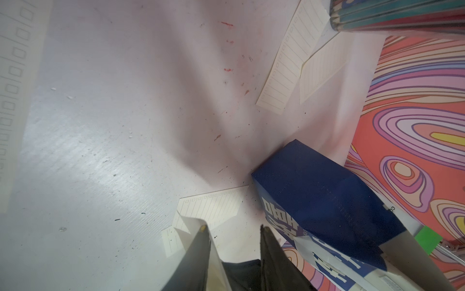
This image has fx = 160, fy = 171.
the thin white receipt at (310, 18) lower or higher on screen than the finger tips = higher
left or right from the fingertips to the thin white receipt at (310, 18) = right
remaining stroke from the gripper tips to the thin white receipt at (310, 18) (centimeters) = 19
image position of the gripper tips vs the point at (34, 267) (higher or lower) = higher
